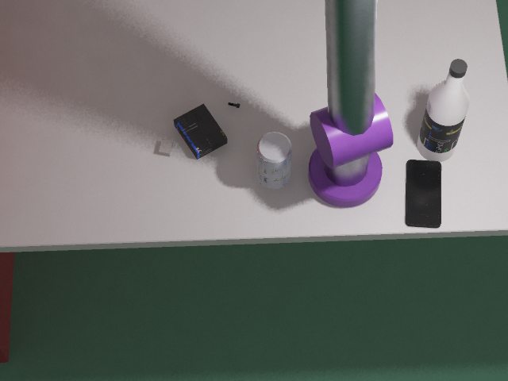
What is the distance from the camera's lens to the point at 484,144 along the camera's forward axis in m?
2.422

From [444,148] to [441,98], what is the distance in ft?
0.520

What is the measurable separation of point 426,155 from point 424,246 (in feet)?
2.326

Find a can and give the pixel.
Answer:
(274,160)

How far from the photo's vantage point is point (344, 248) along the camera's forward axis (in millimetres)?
3066

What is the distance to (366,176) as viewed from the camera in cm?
235.2

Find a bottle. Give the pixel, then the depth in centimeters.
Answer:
(444, 115), 223.7 centimeters

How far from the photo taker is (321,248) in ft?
10.058

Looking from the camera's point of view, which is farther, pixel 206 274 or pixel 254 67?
pixel 206 274

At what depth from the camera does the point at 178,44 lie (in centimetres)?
252.4

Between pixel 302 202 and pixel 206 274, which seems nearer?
pixel 302 202

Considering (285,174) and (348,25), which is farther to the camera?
(285,174)

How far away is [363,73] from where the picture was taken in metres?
2.036

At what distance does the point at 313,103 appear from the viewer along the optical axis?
2462 mm

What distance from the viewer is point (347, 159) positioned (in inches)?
86.42

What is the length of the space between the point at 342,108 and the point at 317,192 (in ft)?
0.951

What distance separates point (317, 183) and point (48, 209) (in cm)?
52.5

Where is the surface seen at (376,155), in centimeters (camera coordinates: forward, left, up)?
(237.1, -23.9, 6.7)

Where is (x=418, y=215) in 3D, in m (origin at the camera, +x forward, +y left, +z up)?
(2.345, -0.318, -0.048)
